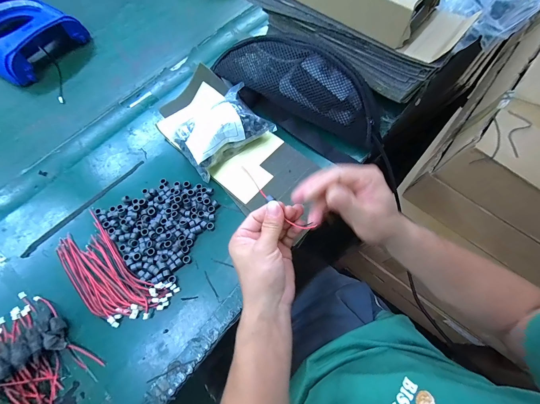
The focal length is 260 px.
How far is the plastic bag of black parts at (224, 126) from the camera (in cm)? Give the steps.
Opposite edges: (201, 177), (273, 123)
True size ≈ 14.0 cm
Size in pixels = √((273 - 201)² + (177 - 123)²) = 90 px
Depth = focal length × true size / size in pixels = 260 × 14.0 / 90 = 40.4 cm
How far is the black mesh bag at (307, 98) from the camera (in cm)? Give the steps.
Opposite edges: (221, 55), (379, 134)
True size ≈ 27.4 cm
Size in pixels = √((379 - 221)² + (134 - 55)²) = 177 px
Depth = focal length × true size / size in pixels = 260 × 27.4 / 177 = 40.2 cm
